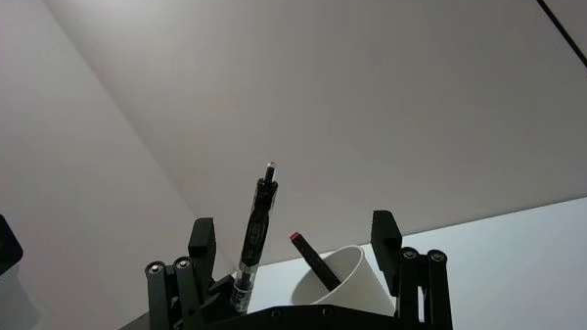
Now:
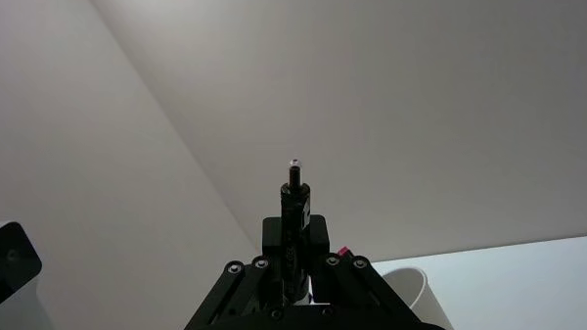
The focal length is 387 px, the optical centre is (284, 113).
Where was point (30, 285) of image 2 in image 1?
[13, 270]
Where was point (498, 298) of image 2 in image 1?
hidden
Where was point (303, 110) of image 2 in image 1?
[259, 112]
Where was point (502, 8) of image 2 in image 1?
[425, 25]
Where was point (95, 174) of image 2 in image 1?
[51, 178]
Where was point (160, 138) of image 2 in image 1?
[119, 141]
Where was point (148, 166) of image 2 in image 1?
[106, 169]
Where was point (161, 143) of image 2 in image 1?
[120, 146]
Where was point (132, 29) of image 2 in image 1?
[89, 33]
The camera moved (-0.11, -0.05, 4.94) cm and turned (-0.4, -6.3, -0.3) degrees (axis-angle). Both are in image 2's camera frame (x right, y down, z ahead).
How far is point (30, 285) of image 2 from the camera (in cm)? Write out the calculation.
In image 1: (13, 270)
Lens distortion: small
Without the rotation = (13, 270) rotated by (0.4, 6.3, 0.3) degrees = (72, 255)
Parallax in x = 72 − 30 = 42 px
Pixels from centre = 72 − 284 = -212 px
Depth = (focal length × move right − pixels from centre × move ahead) ÷ parallax = (387 × (-0.11) − (-212) × 4.94) ÷ 42 = (-42.57 − (-1047.28)) ÷ 42 = 1004.71 ÷ 42 = 23.9 cm
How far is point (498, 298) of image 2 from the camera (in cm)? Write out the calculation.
In image 1: hidden, so can't triangulate
Depth by eye ≈ 41.0 cm
